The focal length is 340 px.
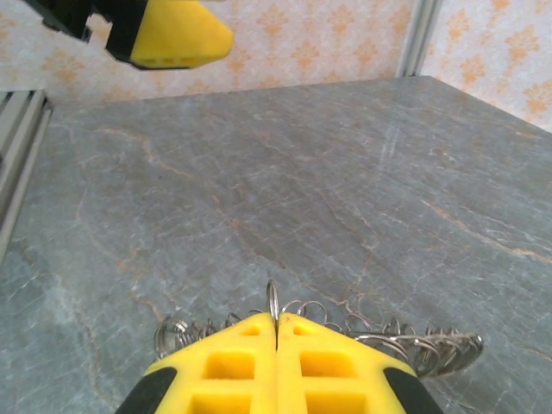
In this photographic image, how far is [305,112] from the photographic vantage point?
52.7 centimetres

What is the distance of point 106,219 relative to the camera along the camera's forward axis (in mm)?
311

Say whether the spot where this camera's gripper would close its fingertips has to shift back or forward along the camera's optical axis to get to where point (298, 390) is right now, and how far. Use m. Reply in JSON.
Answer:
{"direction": "back", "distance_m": 0.036}

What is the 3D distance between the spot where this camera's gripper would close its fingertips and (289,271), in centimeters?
18.2

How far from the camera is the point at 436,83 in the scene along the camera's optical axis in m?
0.681

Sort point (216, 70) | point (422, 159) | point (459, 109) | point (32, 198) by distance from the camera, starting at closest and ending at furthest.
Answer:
point (32, 198), point (422, 159), point (459, 109), point (216, 70)

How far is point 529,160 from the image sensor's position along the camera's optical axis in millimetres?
442

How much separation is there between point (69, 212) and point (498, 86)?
68.6cm

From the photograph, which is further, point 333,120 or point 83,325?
point 333,120

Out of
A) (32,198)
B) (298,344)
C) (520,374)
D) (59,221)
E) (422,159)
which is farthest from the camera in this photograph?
(422,159)

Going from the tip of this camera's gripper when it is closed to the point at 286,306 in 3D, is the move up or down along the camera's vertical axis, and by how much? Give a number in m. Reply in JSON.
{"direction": "down", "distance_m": 0.040}

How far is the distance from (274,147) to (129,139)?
0.187 metres

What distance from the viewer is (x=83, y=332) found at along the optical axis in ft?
0.734

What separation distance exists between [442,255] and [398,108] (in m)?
0.339

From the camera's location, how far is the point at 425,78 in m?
0.703

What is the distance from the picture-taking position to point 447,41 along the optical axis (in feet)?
2.227

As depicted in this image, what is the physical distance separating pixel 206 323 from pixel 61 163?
27.8 centimetres

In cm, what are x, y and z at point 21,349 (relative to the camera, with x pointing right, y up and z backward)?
(-16.4, -9.3, -21.3)

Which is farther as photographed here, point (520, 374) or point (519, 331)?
point (519, 331)

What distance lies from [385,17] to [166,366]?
2.560 feet

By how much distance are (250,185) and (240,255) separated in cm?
10.4

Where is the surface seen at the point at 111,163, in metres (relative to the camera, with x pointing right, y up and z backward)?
(-0.193, 0.047, -0.385)

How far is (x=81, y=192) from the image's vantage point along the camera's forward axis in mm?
341

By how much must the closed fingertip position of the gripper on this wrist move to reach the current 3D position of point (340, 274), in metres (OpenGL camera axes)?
(0.049, -0.022, -0.181)

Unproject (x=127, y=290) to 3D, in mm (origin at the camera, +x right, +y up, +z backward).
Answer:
(-114, -65, -252)

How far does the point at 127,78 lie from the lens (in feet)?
1.898

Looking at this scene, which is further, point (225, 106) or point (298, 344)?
point (225, 106)
